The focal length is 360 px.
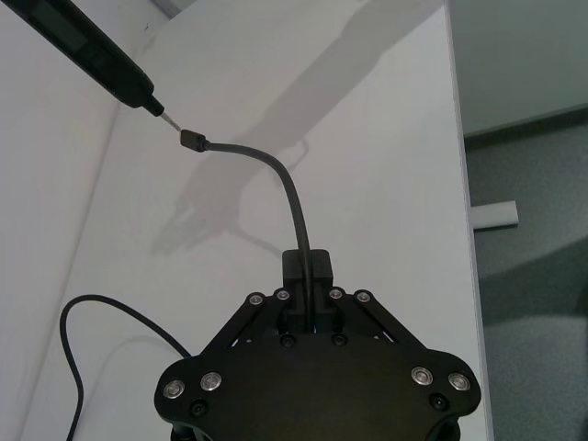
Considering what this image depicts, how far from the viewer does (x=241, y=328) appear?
5.54 inches

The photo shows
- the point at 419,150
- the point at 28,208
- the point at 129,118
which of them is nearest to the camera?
the point at 419,150

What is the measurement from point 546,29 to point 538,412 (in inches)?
30.00

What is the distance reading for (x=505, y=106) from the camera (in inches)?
34.83

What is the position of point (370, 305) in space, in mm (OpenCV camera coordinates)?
(32, 34, 148)

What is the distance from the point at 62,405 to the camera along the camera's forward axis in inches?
15.75

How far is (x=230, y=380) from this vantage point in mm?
109

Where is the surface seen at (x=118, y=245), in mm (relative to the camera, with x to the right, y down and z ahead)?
(-229, 31, 471)

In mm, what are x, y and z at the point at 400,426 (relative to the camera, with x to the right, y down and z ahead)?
(28, 55, 95)

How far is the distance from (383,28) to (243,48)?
22.7 centimetres

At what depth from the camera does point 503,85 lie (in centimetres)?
82.9

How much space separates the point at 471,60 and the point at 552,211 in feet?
1.383

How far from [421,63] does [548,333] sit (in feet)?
2.400

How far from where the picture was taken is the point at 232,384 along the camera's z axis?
0.354 feet

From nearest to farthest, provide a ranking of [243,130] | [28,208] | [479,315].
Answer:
[479,315]
[243,130]
[28,208]

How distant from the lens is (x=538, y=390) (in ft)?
2.414

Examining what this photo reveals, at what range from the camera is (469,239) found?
23.9cm

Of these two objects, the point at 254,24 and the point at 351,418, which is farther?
the point at 254,24

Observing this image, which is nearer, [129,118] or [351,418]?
[351,418]

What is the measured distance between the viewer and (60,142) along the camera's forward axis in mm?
563

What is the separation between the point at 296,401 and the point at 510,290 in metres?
0.906

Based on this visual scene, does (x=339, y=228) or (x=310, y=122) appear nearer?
(x=339, y=228)

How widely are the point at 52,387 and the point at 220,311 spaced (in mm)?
270
